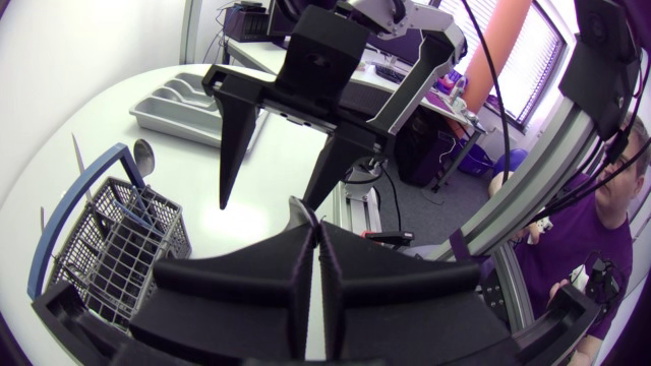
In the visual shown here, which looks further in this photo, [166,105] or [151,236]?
[166,105]

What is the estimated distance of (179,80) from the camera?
1.980ft

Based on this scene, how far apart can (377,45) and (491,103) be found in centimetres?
206.9

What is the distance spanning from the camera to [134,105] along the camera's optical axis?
45.8 cm

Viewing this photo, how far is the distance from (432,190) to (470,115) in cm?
76.6

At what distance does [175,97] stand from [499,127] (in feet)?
11.29

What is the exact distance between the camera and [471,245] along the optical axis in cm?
15.1

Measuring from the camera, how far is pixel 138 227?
0.23 meters

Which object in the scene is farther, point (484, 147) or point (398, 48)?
point (484, 147)

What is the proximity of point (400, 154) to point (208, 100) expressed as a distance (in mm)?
1794

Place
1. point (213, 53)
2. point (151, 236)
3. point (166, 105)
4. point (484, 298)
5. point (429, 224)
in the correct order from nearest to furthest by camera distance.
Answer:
point (151, 236)
point (484, 298)
point (166, 105)
point (213, 53)
point (429, 224)

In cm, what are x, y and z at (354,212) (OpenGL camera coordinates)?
(7.7, -9.5, -45.1)

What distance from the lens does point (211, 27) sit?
1.21 meters

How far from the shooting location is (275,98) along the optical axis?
0.531ft

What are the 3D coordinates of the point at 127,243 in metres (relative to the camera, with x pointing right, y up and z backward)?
(-0.221, -0.091, -0.192)

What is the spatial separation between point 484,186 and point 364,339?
10.175 ft

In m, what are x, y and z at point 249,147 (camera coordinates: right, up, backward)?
(-0.155, 0.042, -0.523)

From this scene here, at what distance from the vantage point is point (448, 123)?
1722mm

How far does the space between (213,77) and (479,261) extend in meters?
0.27

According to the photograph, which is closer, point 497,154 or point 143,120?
point 143,120

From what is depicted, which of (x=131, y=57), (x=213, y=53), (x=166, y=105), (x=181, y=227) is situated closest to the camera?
(x=181, y=227)

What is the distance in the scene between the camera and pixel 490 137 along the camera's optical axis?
2465 millimetres

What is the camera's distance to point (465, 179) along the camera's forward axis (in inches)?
89.08
